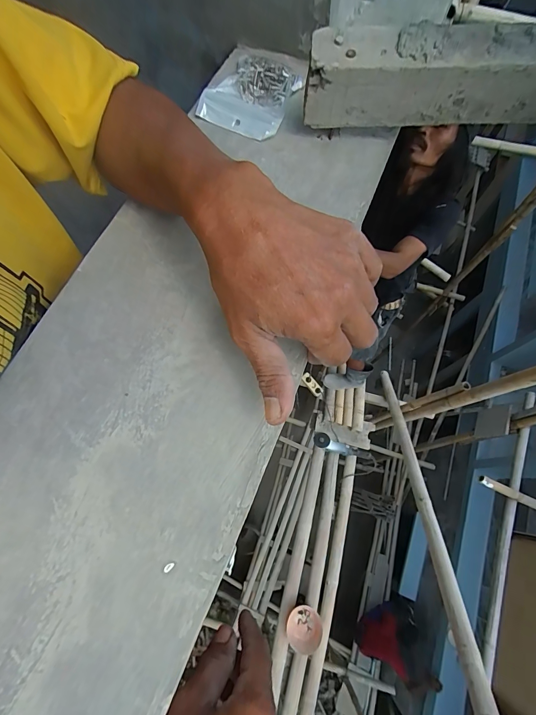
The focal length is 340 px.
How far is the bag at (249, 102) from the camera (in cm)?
34.5
